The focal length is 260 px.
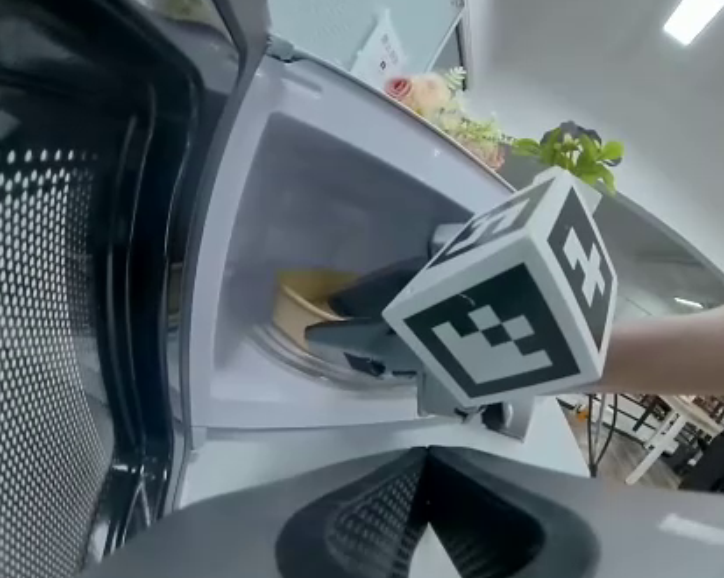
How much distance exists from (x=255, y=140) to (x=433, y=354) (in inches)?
5.12

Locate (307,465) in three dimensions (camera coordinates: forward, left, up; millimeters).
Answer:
(186, 49, -137)

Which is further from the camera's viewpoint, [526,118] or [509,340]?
[526,118]

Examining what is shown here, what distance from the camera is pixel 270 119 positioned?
123 mm

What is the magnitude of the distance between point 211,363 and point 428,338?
0.462 ft

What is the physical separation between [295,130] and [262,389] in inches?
6.88

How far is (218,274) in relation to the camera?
143mm

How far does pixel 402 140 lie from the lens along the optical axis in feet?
0.47

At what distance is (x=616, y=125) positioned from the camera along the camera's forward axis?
1.53 metres

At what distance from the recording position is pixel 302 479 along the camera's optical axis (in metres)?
0.07

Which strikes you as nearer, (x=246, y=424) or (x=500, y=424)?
(x=500, y=424)

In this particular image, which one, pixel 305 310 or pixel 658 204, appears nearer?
pixel 305 310

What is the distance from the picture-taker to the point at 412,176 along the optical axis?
0.504 ft

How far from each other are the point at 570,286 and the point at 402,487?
9.0 cm

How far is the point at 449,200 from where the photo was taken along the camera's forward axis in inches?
6.67

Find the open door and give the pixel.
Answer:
(16,316)

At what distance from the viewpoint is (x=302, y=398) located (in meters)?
0.20

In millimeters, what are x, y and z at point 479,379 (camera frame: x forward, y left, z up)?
(97, -48, -37)
